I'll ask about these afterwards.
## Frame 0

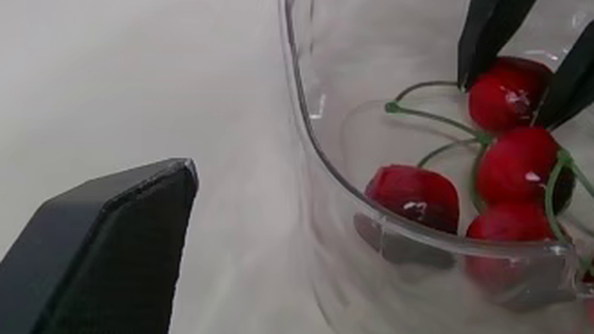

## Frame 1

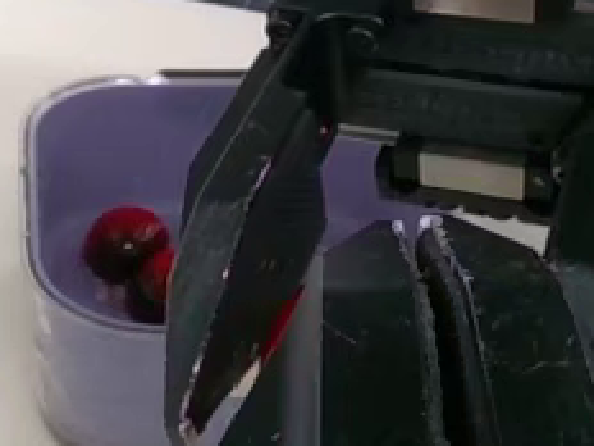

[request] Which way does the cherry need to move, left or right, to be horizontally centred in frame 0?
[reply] left
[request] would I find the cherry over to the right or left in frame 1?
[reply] left
